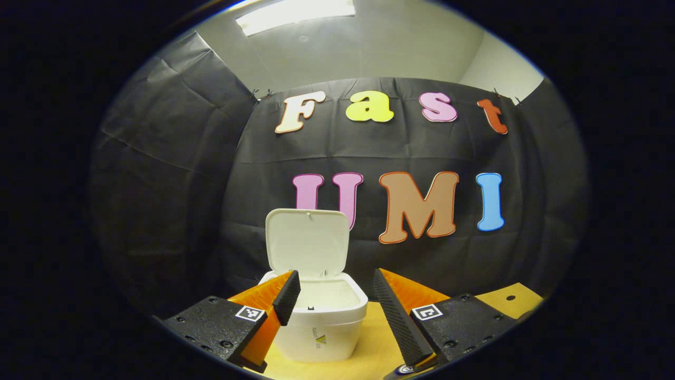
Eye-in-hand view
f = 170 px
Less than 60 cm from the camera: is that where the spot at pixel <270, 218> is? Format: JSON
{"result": true}
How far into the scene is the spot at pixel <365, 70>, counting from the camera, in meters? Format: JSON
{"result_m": 1.222}
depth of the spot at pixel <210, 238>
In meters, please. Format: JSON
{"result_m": 0.643}
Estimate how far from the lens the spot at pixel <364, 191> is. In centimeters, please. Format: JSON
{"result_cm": 63.4}
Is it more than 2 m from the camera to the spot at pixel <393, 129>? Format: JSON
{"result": false}
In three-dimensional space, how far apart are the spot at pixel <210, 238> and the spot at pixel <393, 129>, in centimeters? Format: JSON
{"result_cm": 107.0}
